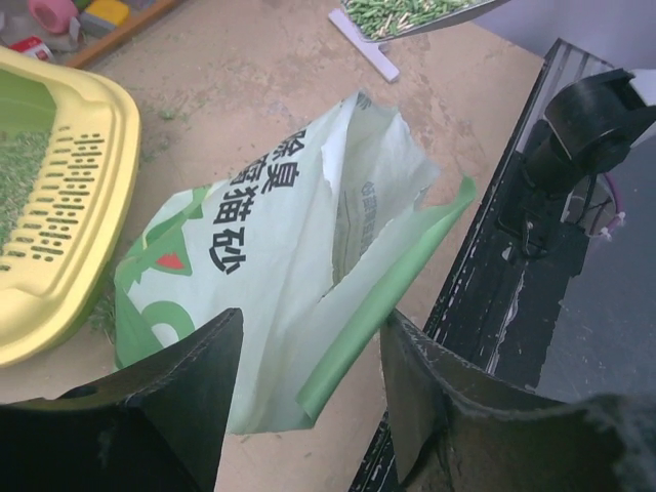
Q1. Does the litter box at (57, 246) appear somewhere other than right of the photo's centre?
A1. yes

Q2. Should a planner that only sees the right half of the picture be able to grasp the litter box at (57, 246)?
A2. no

